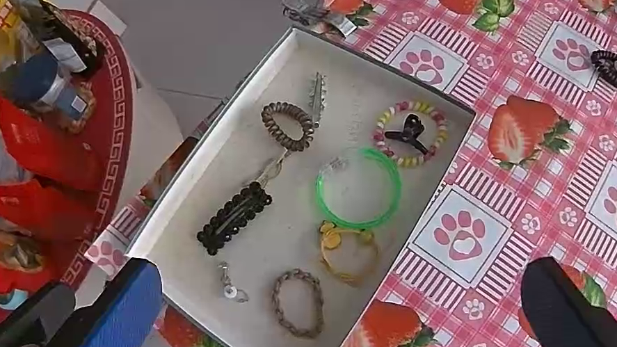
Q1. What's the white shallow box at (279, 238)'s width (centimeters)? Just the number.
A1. 21.4

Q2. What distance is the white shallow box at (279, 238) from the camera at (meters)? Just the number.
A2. 0.382

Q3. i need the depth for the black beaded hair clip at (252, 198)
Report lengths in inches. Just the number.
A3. 15.4

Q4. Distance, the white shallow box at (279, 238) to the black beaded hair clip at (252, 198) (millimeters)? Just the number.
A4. 45

